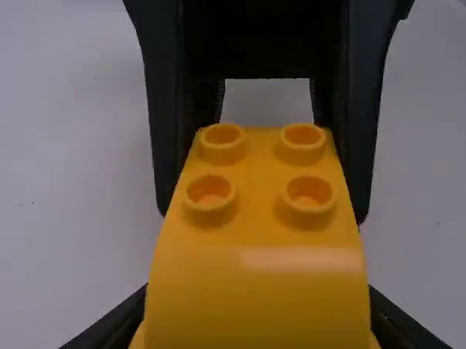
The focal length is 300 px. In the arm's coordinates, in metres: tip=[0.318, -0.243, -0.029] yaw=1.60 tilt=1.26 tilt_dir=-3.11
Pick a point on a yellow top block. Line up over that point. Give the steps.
Yellow top block: pixel (258, 286)
Where the gripper would land: (255, 297)
Offset right in the image ~ 0.001 m
Offset up in the image ~ -0.022 m (measured parallel to the ground, though from here the point appears above the landing spot)
Image right, in the arm's axes = (cos(yaw), sin(yaw)) = (cos(1.60), sin(1.60)) = (-0.029, 1.000)
Image up, in the arm's axes = (-sin(yaw), cos(yaw)) = (-1.000, -0.029)
Move = offset right * image right + offset up * image up = 0.001 * (-0.029, 1.000) + (-0.022) * (-1.000, -0.029) = (0.022, 0.002) m
Target = tip + move = (0.318, -0.243) + (0.022, 0.002) = (0.340, -0.241) m
Distance to move = sqrt(0.022**2 + 0.002**2) = 0.022 m
Lined up to begin with (within 0.02 m)? 0.022 >= 0.02, so no
